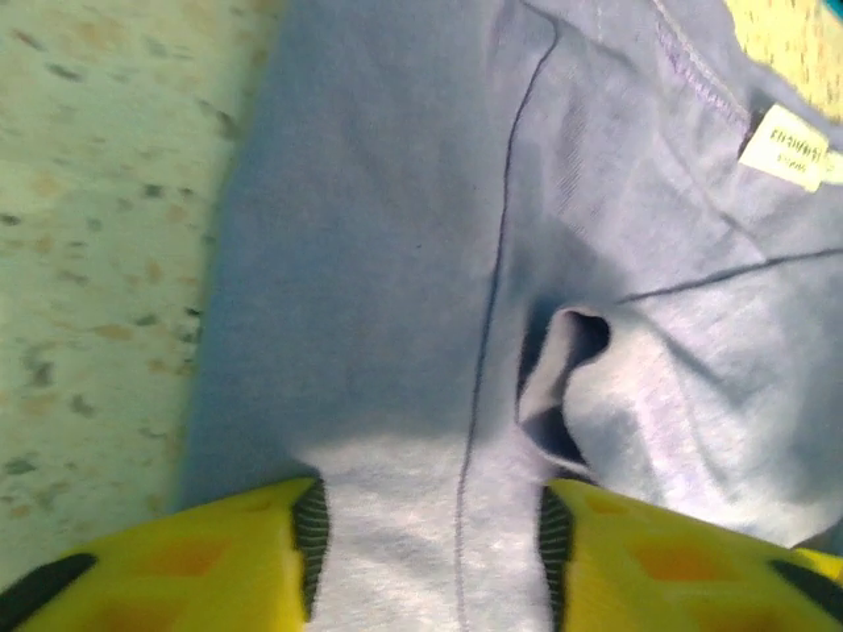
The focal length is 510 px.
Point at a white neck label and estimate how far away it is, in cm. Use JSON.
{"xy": [788, 145], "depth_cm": 15.5}
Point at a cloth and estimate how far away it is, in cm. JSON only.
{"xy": [382, 263], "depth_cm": 9.4}
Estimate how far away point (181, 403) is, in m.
0.08
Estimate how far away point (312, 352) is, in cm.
9.0
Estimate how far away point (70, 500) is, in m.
0.08
